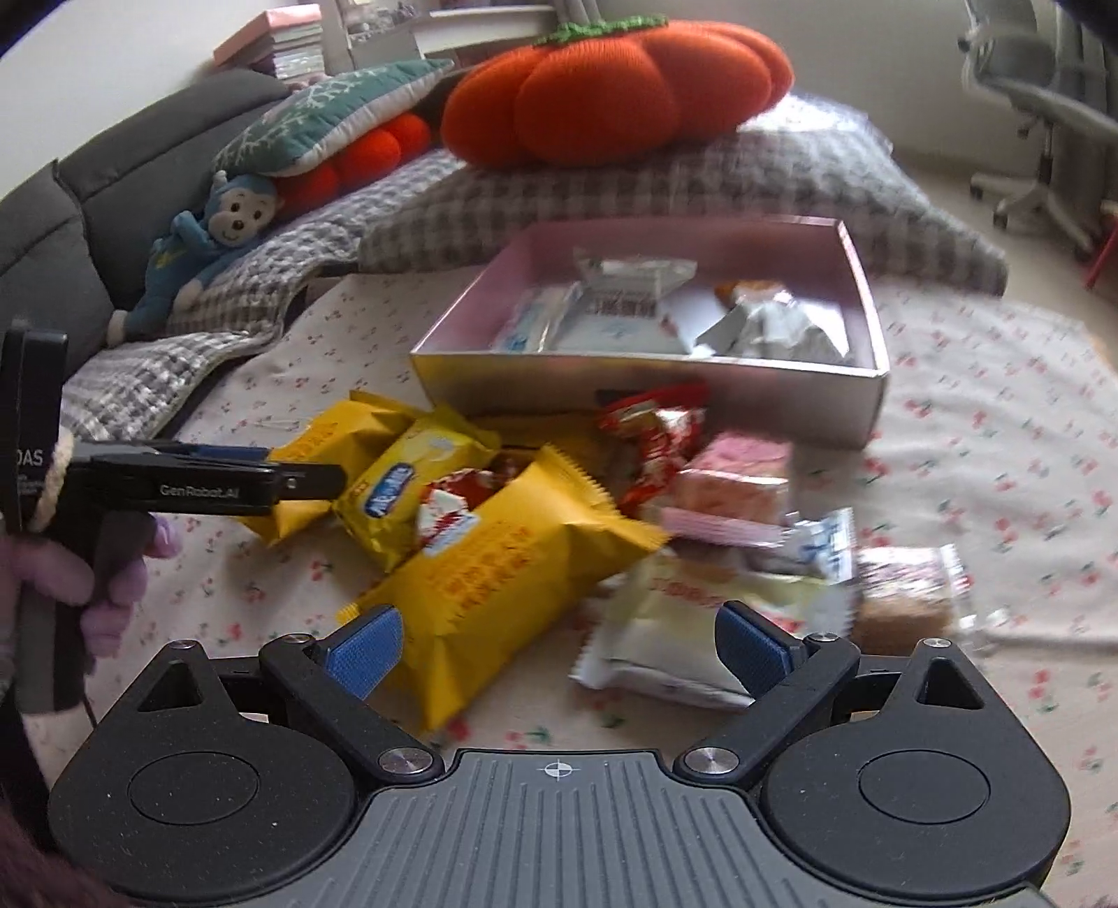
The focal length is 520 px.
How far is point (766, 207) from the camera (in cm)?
35.6
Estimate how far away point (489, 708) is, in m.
0.18
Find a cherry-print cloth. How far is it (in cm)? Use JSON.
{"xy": [991, 452], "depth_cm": 20.7}
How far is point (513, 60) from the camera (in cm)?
39.1
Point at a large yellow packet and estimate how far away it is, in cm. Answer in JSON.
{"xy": [549, 537], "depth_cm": 18.3}
